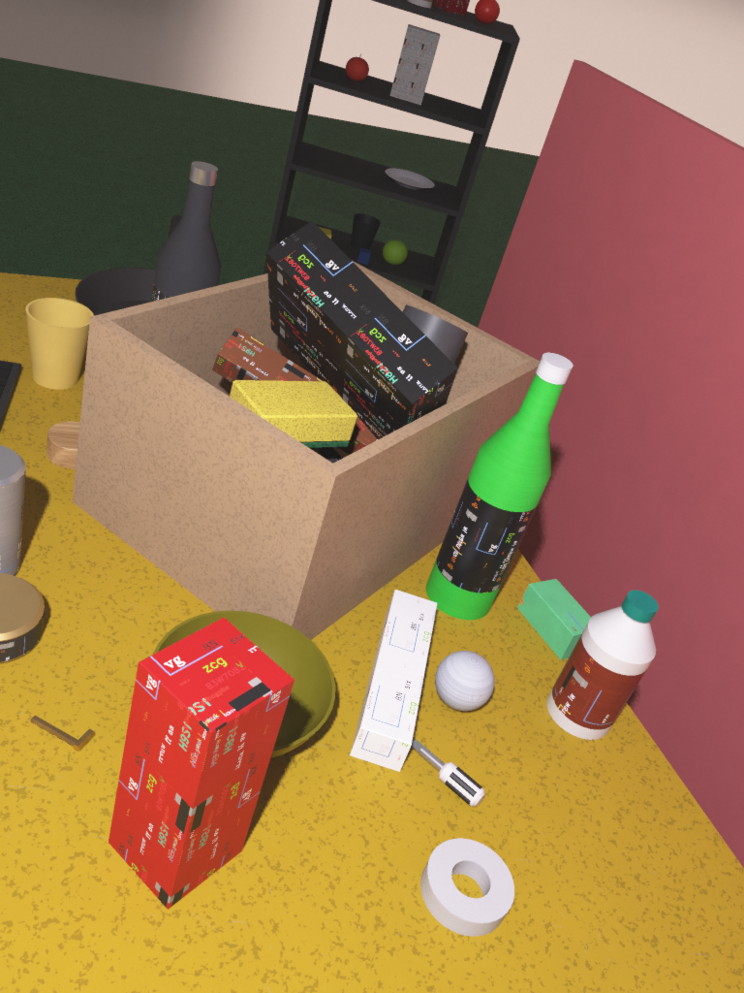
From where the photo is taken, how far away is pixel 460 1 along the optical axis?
2.567 metres

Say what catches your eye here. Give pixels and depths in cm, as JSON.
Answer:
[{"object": "box", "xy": [395, 683], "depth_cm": 83.8}]

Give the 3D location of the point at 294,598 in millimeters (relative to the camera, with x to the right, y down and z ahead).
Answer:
(-70, 93, 834)

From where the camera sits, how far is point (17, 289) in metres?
1.331

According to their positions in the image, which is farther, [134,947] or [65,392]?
[65,392]

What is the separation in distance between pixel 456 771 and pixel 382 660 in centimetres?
12.2

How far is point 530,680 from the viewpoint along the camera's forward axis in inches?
37.27

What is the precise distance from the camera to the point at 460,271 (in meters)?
3.873

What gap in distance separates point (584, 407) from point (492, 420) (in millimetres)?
503

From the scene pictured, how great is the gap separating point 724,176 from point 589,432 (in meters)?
0.421

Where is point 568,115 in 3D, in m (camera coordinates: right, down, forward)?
(0.320, -0.620, 1.497)

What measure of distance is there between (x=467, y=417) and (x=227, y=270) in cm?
249.3

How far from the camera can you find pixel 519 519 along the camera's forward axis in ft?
3.029

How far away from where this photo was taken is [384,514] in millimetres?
891

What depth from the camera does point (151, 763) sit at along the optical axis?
60.4 cm

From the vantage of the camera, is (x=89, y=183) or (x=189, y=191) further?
(x=89, y=183)

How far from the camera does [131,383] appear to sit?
861 millimetres

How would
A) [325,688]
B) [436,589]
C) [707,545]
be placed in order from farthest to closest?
[707,545] > [436,589] > [325,688]
